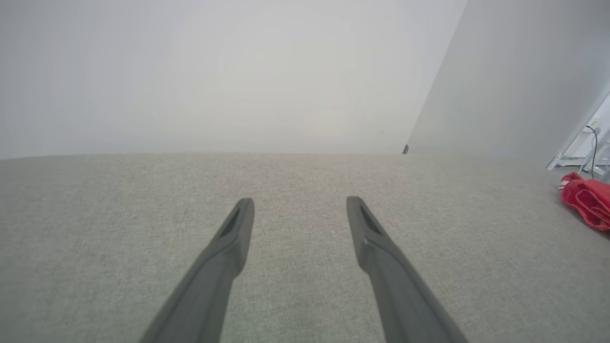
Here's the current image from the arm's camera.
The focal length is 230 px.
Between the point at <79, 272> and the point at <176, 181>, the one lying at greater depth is the point at <176, 181>.
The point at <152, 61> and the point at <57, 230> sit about 0.376 m from each other.
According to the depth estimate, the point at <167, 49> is 0.440 m from the camera.
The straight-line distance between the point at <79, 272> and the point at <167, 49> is 0.424 m.
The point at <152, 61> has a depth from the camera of 0.443 m.
